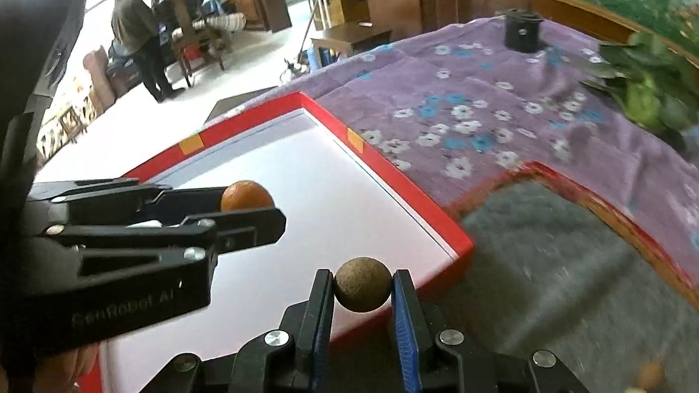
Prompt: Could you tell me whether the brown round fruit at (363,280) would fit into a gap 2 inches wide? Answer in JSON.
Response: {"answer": true}

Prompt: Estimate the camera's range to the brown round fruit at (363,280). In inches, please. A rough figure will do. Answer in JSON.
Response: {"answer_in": 4}

